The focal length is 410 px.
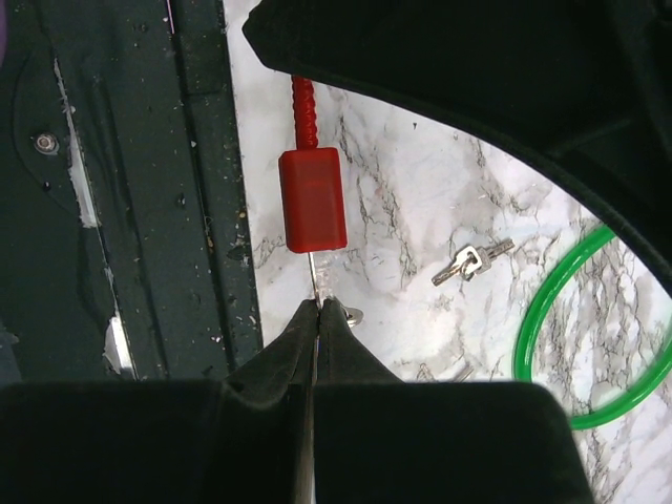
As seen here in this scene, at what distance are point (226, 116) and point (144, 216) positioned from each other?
0.08 m

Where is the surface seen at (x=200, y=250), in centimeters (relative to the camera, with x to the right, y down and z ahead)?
(-9.0, -0.2, 26.7)

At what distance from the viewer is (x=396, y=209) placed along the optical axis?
0.29 meters

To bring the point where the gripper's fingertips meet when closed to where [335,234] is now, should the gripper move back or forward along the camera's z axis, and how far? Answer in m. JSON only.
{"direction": "back", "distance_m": 0.024}

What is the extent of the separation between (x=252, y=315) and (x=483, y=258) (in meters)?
0.18

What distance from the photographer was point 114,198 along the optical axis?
0.800 feet

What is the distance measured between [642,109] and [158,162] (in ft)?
0.79

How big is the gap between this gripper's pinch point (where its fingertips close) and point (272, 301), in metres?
0.14

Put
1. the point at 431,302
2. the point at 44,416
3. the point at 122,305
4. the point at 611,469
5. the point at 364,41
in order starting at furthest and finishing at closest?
the point at 611,469, the point at 431,302, the point at 122,305, the point at 364,41, the point at 44,416

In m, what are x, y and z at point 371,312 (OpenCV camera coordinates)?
(0.024, 0.044, 0.310)

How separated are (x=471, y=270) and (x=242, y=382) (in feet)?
0.90

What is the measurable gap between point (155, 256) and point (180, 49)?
0.409ft

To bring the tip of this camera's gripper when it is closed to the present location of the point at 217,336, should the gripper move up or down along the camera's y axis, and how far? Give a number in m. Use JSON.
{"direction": "down", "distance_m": 0.037}

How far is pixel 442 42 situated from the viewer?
3.43 inches

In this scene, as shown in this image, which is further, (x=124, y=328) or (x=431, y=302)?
(x=431, y=302)

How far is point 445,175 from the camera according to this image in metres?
0.30

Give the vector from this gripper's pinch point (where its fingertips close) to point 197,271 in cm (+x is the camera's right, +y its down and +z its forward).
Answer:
(-8.6, -0.8, 12.1)

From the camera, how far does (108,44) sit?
224 millimetres

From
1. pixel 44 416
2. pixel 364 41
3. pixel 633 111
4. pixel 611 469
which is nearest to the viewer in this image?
pixel 44 416

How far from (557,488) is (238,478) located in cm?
2.8

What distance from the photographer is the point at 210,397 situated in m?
0.03

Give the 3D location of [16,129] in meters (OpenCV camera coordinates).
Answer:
(-0.174, -0.067, 0.220)

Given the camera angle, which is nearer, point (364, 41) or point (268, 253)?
point (364, 41)

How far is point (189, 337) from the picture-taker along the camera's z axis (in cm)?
27.9

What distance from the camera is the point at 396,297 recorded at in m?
0.31

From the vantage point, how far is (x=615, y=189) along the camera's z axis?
0.08 metres

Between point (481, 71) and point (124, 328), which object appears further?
point (124, 328)
